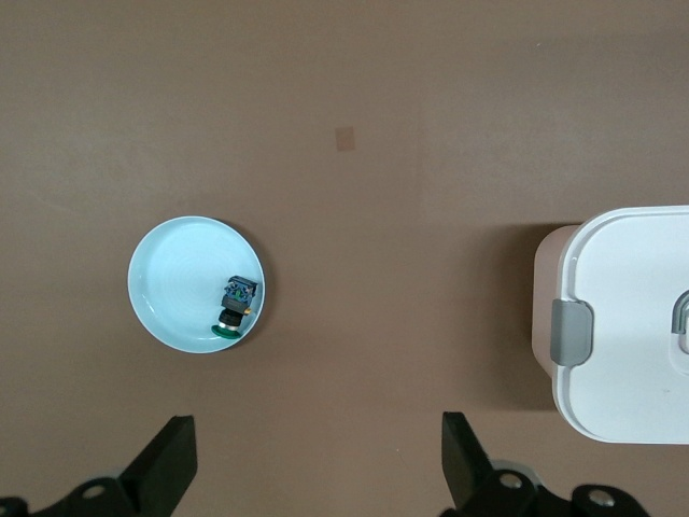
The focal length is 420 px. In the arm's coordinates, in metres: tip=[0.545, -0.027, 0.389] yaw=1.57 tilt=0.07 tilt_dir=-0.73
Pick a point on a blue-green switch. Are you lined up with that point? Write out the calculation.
Blue-green switch: at (235, 307)
Going straight down, the gripper lands at: (355, 267)
Error right in the picture ≈ -0.155 m
Error up in the picture ≈ -0.046 m
Picture right, in the arm's axes = (cos(yaw), sin(yaw)) = (cos(1.57), sin(1.57)) = (0.001, 1.000)
Picture up, in the arm's axes = (-sin(yaw), cos(yaw)) = (-1.000, 0.001)
Move = error right × picture right + error up × picture up = -0.155 × (0.001, 1.000) + (-0.046) × (-1.000, 0.001) = (0.046, -0.155) m
Target = tip + move = (0.545, -0.027) + (0.046, -0.155) = (0.591, -0.182) m
Distance to move = √(0.046² + (-0.155)²) = 0.162 m
Lined up (within 0.02 m)? 0.162 ≥ 0.02, so no
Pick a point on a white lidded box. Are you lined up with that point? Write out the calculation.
White lidded box: at (635, 322)
Going straight down, the gripper lands at: (355, 267)
Error right in the picture ≈ 0.276 m
Error up in the picture ≈ -0.035 m
Picture right, in the arm's axes = (cos(yaw), sin(yaw)) = (cos(1.57), sin(1.57)) = (0.001, 1.000)
Picture up, in the arm's axes = (-sin(yaw), cos(yaw)) = (-1.000, 0.001)
Move = error right × picture right + error up × picture up = 0.276 × (0.001, 1.000) + (-0.035) × (-1.000, 0.001) = (0.035, 0.276) m
Target = tip + move = (0.545, -0.027) + (0.035, 0.276) = (0.580, 0.249) m
Distance to move = √(0.035² + 0.276²) = 0.278 m
Lined up (within 0.02 m)? 0.278 ≥ 0.02, so no
